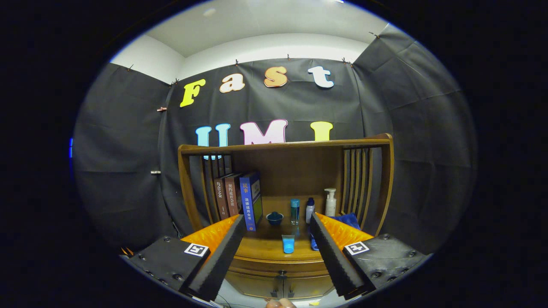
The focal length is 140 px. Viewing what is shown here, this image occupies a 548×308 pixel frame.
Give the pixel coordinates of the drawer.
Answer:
[280,268]

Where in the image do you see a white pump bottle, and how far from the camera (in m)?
[330,202], 0.513 m

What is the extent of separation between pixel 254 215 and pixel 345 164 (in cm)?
45.3

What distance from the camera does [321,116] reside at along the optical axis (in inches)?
35.06

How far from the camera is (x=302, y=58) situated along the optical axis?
89.0 cm

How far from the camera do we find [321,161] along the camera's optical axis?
0.605 m

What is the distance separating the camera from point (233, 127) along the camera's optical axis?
3.087 ft

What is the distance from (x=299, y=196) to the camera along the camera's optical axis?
24.40 inches

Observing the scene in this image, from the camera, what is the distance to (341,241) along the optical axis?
7.8 cm

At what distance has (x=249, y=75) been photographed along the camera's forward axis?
918 mm

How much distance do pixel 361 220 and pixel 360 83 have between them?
3.805 ft

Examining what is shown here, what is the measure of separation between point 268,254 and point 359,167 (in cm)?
46.4

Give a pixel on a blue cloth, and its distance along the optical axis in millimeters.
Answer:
(346,220), 403 millimeters

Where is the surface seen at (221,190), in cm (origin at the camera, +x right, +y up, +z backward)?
(-19.7, -12.6, -46.5)

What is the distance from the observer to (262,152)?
638 millimetres

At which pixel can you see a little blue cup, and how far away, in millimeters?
(288, 244), 366 millimeters

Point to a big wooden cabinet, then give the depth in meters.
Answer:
(282, 179), 0.628 meters

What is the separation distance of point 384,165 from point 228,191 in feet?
1.640

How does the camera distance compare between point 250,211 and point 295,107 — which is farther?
point 295,107

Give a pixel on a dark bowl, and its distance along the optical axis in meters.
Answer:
[274,218], 0.524 meters

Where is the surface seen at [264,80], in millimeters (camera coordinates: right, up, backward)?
(-98, 704, -912)

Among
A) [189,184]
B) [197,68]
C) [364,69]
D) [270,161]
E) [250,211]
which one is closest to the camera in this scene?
[189,184]

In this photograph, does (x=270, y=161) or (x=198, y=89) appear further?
(x=198, y=89)
